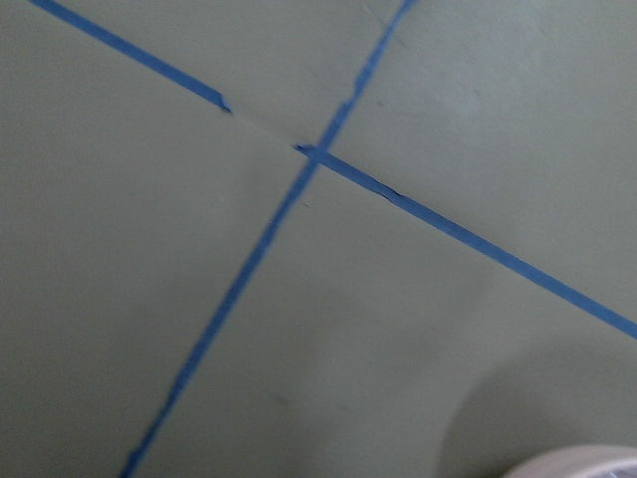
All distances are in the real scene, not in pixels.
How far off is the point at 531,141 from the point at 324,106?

Just about 16.0 cm.

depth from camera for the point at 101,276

34.0 cm, roughly.

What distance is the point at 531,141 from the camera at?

Roughly 34.9 cm from the viewpoint.

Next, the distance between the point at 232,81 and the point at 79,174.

I get 13.4 cm.

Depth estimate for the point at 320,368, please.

Maybe 33.9 cm.

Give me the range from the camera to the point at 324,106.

Its depth is about 34.8 cm.

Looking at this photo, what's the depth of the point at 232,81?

Approximately 34.8 cm.

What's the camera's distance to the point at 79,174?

The depth is 34.3 cm.

